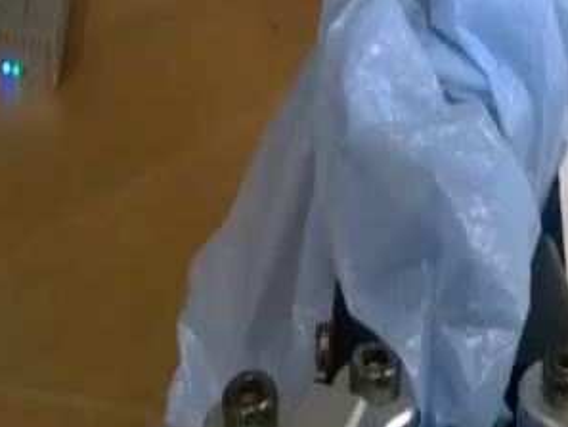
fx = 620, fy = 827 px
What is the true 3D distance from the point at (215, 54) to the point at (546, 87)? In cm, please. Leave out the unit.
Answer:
58.5
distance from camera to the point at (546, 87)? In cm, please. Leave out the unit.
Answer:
9.6
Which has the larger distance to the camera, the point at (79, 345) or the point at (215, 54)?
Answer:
point at (215, 54)
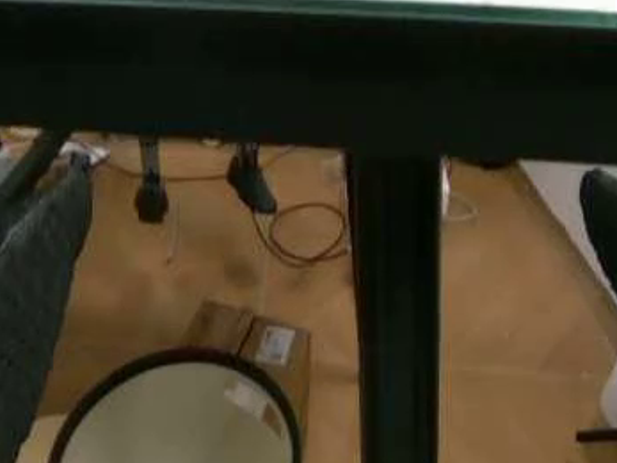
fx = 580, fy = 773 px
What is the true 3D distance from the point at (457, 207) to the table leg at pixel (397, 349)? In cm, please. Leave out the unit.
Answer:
149.8
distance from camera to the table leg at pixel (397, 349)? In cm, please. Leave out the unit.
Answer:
32.3
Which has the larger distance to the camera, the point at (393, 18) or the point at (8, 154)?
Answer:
point at (8, 154)
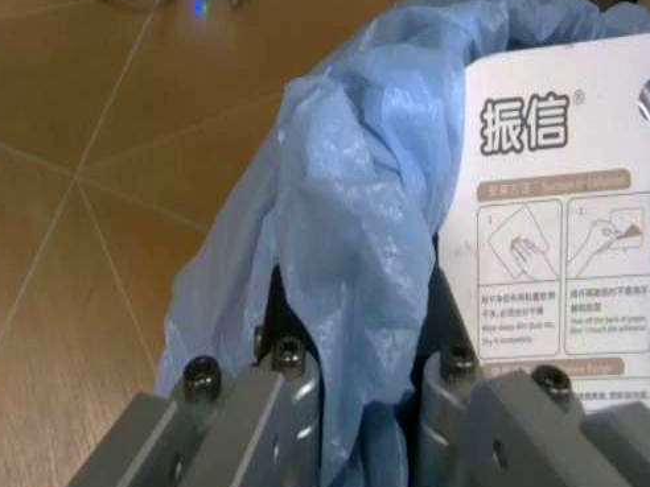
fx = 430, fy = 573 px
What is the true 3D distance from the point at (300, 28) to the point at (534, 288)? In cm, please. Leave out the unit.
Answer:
43.7
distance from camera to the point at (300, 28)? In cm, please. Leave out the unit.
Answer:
49.5
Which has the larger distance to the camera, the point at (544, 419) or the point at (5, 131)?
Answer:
point at (5, 131)
